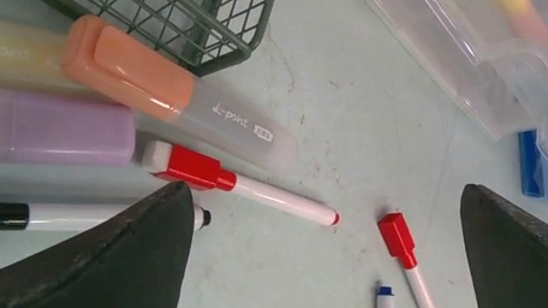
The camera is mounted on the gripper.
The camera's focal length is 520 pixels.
the orange highlighter at pixel 108,63 broader than 1 cm
Yes.
